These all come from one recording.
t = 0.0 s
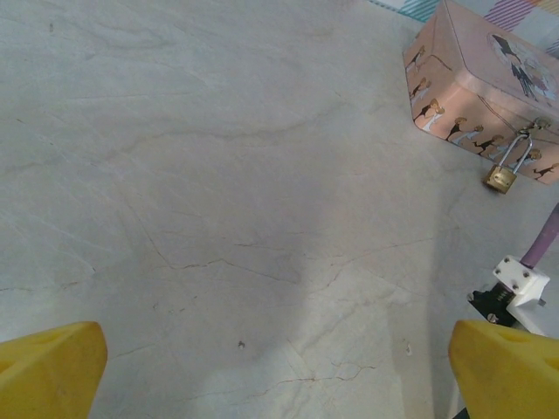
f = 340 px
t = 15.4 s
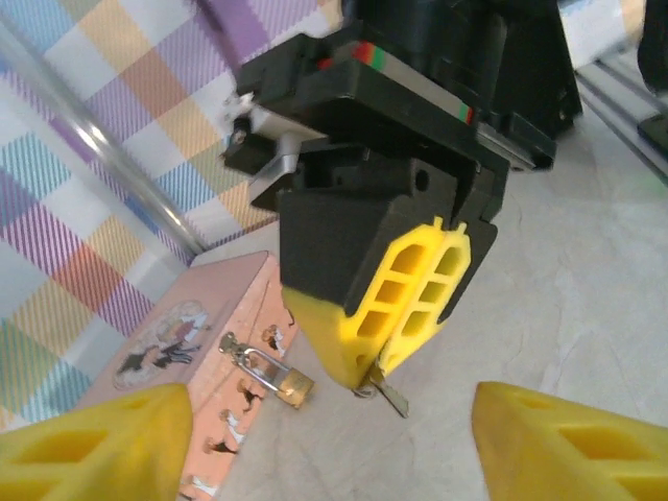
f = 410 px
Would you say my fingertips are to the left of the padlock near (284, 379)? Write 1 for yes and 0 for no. 0
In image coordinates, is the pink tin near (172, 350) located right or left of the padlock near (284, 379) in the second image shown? left
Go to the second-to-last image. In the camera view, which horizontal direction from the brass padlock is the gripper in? left
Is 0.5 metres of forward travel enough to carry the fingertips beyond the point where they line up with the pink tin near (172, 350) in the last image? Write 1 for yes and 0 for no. 1
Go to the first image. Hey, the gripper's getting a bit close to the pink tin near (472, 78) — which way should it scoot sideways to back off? left
